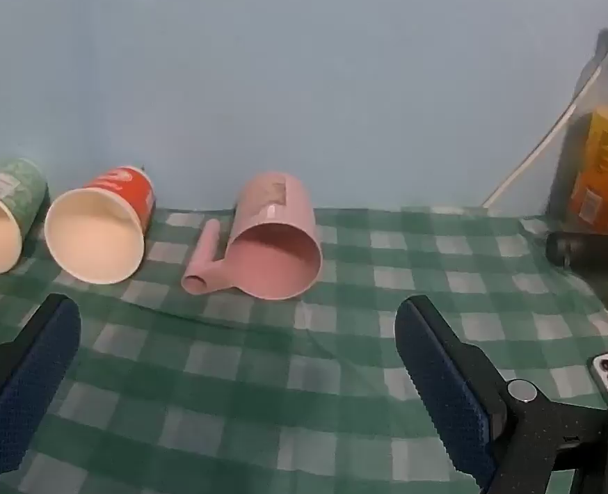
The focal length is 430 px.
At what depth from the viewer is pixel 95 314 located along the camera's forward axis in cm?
30.7

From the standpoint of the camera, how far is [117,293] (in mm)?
331

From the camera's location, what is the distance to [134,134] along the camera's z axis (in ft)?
1.29

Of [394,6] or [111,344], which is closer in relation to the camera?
[111,344]

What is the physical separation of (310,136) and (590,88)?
0.33 meters

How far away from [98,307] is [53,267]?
7.6cm

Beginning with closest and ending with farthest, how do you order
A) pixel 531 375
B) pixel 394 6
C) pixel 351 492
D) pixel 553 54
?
pixel 351 492
pixel 531 375
pixel 394 6
pixel 553 54

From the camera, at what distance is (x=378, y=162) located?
42.8 centimetres

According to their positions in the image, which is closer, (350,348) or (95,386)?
(95,386)

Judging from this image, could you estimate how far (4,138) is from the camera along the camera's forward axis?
0.38m

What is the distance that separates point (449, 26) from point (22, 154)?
46.9 centimetres

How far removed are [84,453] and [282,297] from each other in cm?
19.1

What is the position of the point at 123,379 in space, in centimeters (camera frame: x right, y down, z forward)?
(-11.7, 9.2, 26.2)

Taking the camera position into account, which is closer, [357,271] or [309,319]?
[309,319]

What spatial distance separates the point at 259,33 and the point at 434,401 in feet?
1.14

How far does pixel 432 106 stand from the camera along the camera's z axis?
396mm

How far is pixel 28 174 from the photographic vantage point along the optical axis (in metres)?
0.37

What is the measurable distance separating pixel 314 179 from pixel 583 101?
1.070 feet

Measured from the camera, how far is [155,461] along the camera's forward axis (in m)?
0.22

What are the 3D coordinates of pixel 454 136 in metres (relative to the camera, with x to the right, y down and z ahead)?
(0.158, -0.109, 0.416)

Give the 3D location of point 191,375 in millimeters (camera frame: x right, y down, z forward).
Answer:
(-72, 88, 273)

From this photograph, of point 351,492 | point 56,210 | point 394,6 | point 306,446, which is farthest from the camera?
point 394,6

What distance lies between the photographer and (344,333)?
0.32 meters
